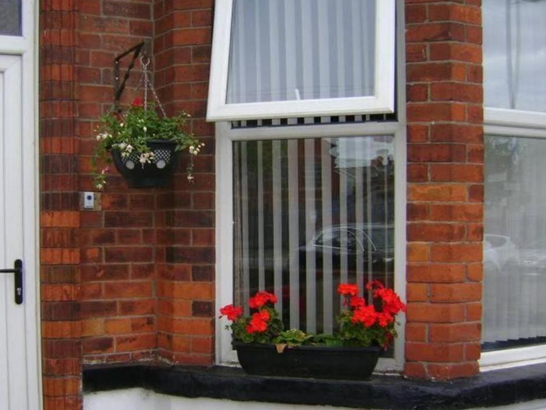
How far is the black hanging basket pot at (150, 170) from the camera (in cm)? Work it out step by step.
Edge pixels: (112, 157), (178, 157)
Real span ≈ 32.2 cm
Apparent span = 178 - 112 = 66 px
Focal length ≈ 780 px
Depth = focal length * real span / apparent span = 780 * 32.2 / 66 = 380.5 cm
